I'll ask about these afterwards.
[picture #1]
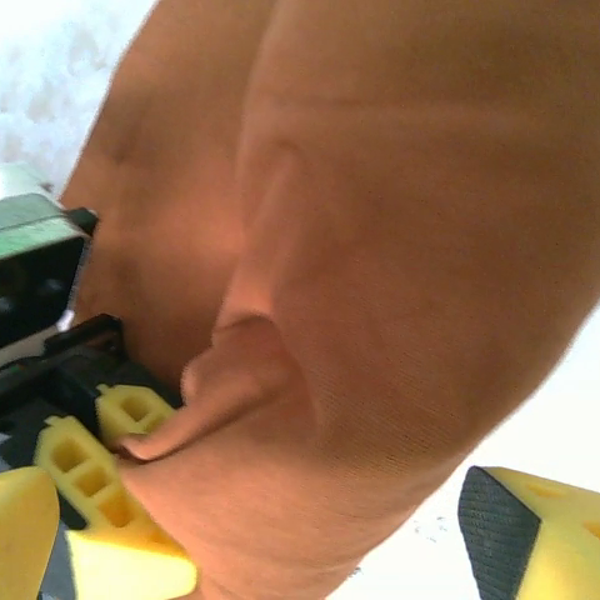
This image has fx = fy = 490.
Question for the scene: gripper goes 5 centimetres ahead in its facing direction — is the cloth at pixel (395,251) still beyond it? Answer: no
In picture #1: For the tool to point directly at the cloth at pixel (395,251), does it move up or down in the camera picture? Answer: Head up to aim at the cloth at pixel (395,251).
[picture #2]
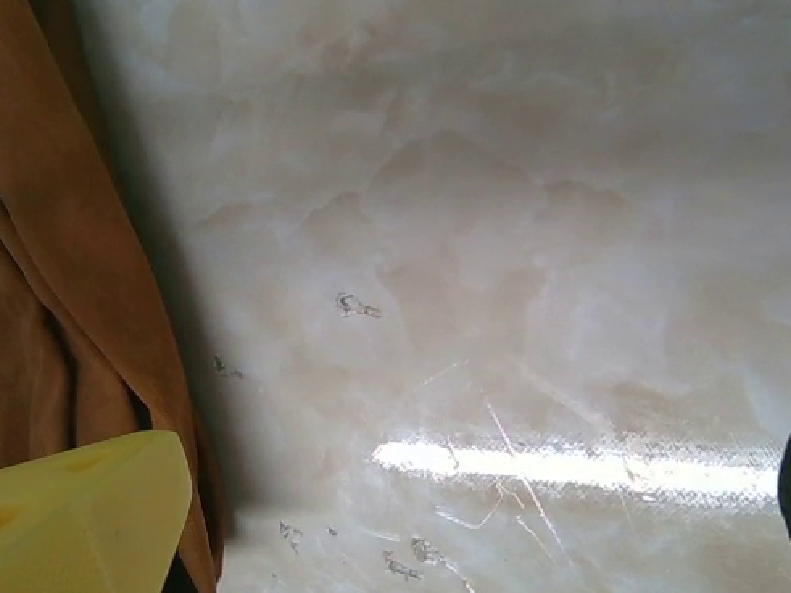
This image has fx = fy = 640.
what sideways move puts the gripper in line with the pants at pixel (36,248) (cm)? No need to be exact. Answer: Roughly 13 centimetres to the left for the pants at pixel (36,248).
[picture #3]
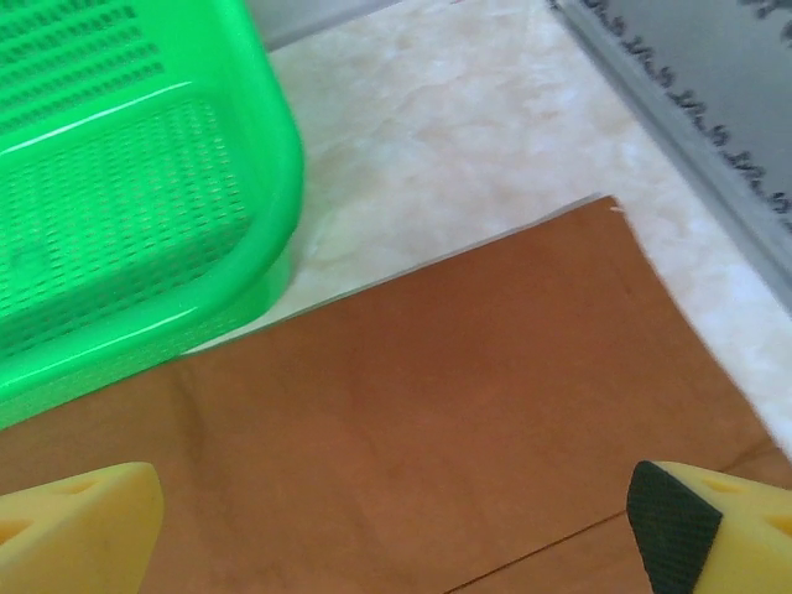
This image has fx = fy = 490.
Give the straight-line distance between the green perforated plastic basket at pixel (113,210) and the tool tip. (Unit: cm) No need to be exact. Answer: approx 30 centimetres
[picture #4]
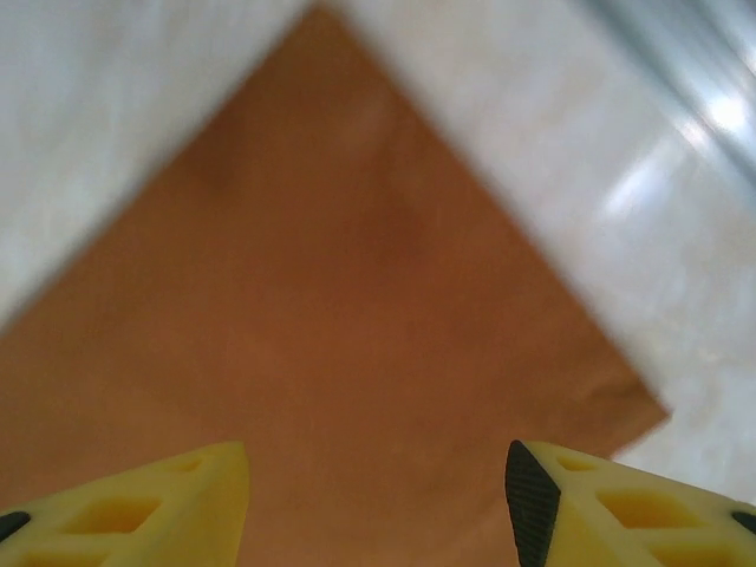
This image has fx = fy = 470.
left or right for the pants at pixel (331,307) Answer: Easy: left.
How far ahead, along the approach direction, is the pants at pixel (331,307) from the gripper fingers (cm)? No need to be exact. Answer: About 7 centimetres.
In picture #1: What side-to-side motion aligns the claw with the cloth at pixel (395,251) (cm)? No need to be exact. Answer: About 3 centimetres to the right, I think.
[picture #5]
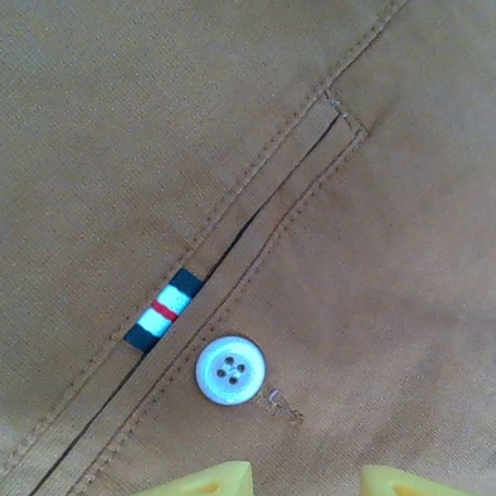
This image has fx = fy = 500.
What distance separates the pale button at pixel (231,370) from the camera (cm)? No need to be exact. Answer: That's 15 centimetres.
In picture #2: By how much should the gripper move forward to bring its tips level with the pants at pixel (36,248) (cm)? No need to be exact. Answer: Approx. 9 centimetres.
